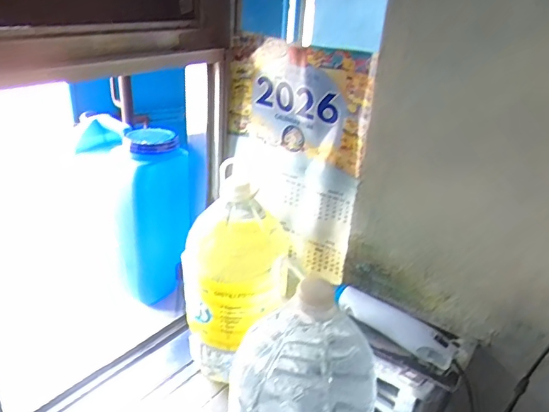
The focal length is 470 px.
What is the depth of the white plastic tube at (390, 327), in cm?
72.2
